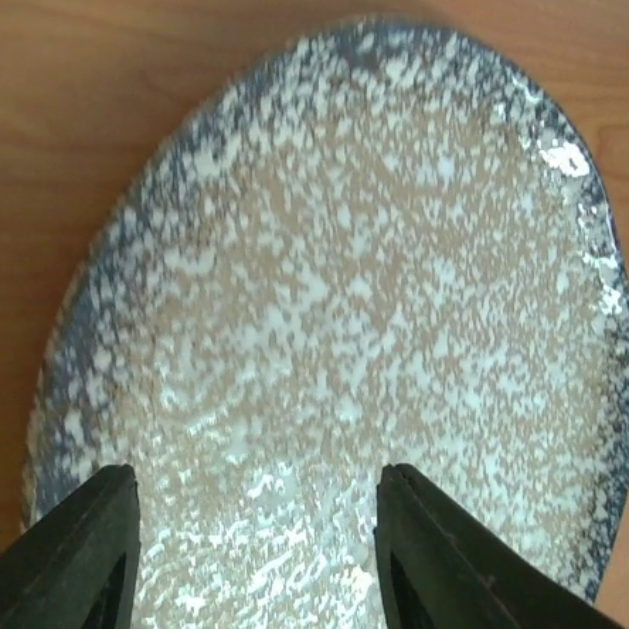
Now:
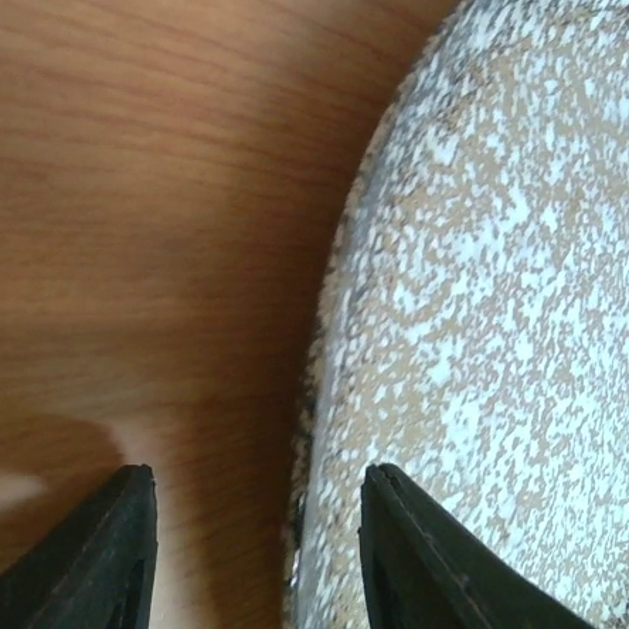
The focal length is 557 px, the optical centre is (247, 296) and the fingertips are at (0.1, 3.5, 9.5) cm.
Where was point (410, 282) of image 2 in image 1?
[178, 382]
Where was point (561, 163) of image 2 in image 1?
[365, 236]
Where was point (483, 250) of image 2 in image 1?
[272, 334]
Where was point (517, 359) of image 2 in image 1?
[341, 421]
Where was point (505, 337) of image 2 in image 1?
[319, 406]
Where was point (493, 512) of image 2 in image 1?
[339, 562]
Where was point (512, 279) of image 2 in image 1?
[318, 352]
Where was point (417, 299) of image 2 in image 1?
[191, 394]
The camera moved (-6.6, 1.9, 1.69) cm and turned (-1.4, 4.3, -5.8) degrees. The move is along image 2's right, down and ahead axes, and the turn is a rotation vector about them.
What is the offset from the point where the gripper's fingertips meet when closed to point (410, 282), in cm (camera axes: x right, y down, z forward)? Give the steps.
Match in image 1: (178, 382)
Lens distortion: small
With the camera's turn undone = (178, 382) rotated by (1.4, -4.3, 5.8) degrees = (128, 360)
Parallax in x = 128 - 410 = -282 px
Pixels from centre = 128 - 247 = -119 px
Depth = (focal length * move right - pixels from centre * move ahead) / parallax = (557 * (-6.6) - (-119) * 1.69) / (-282) = (-3676.2 - (-201.11)) / (-282) = -3475.09 / (-282) = 12.3 cm
Right of the camera = (x - centre x) * depth / focal length = (410 - 247) * 12.3 / 557 = 3.6 cm
Down from the camera = (y - centre y) * depth / focal length = (282 - 296) * 12.3 / 557 = -0.3 cm
Offset = (right, down, depth) - fingertips = (3.6, -0.3, 12.3) - (0.1, 3.5, 9.5) = (3.5, -3.8, 2.8) cm
Would closing now pinch that exact spot? no
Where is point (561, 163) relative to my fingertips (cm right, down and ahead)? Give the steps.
Match in image 1: (365, 236)
Lens distortion: small
With the camera's turn undone = (365, 236) rotated by (1.4, -4.3, 5.8) degrees = (328, 233)
Parallax in x = 328 - 561 = -233 px
Pixels from centre = 328 - 247 = 81 px
Depth = (focal length * move right - pixels from centre * move ahead) / parallax = (557 * (-6.6) - 81 * 1.69) / (-233) = (-3676.2 - 136.89) / (-233) = -3813.09 / (-233) = 16.4 cm
Right of the camera ~ 9.4 cm
Down from the camera ~ -4.0 cm
Offset = (right, down, depth) - fingertips = (9.4, -4.0, 16.4) - (0.1, 3.5, 9.5) = (9.3, -7.5, 6.9) cm
Would closing now pinch that exact spot? no
